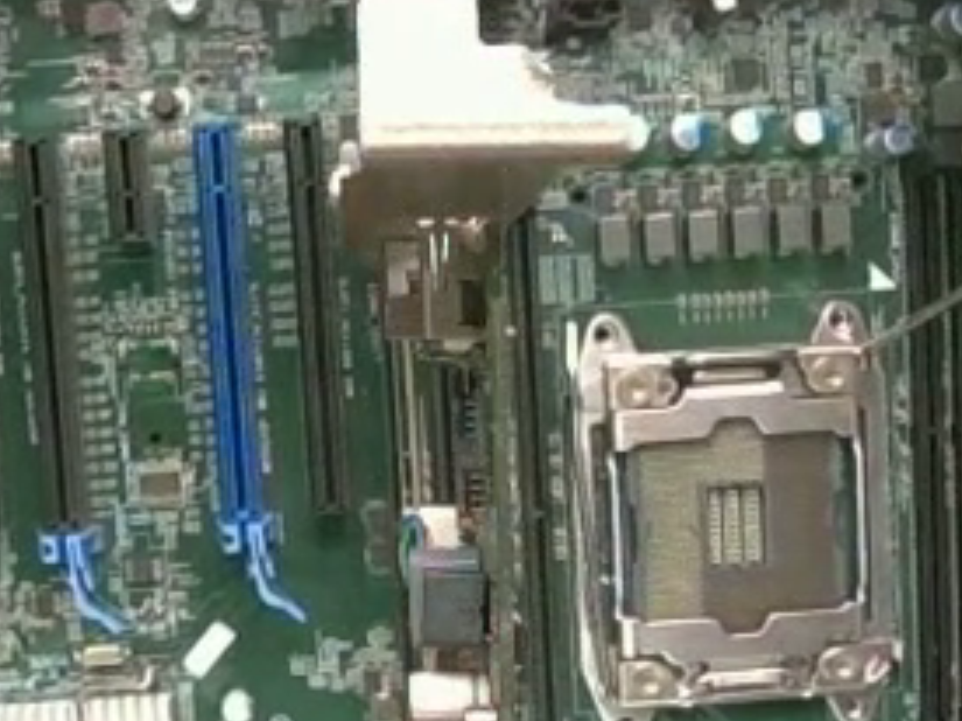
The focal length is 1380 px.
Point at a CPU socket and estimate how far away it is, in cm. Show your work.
Pixel: (729, 495)
Edges: (722, 351), (742, 700)
Apparent size = √((742 − 722)² + (700 − 351)²) = 350 px
Physical size ≈ 8.3 cm
Distance = focal length × physical size / apparent size = 1380 × 8.3 / 350 = 32.7 cm
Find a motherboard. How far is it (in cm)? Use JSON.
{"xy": [208, 502], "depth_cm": 32.3}
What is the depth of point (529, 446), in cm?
32.2
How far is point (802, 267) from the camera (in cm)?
32.3
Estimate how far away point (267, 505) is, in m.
0.323
